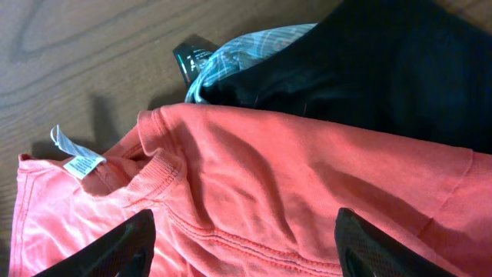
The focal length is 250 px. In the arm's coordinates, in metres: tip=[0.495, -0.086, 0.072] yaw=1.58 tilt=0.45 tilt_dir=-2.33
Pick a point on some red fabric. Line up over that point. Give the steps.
Red fabric: at (244, 176)
Where the gripper would land: (274, 186)
Error right in the picture ≈ -0.017 m
Error up in the picture ≈ 0.006 m
Picture right, in the arm's axes = (cos(yaw), sin(yaw)) = (cos(1.58), sin(1.58)) = (-0.009, 1.000)
Picture up, in the arm's axes = (-sin(yaw), cos(yaw)) = (-1.000, -0.009)
Move = error right * picture right + error up * picture up = -0.017 * (-0.009, 1.000) + 0.006 * (-1.000, -0.009) = (-0.006, -0.017) m
Goal = tip + move = (0.495, -0.086) + (-0.006, -0.017) = (0.489, -0.103) m
Length of the move = sqrt((-0.006)^2 + (-0.017)^2) = 0.018 m
Already lined up (within 0.02 m)? 0.018 < 0.02, so yes
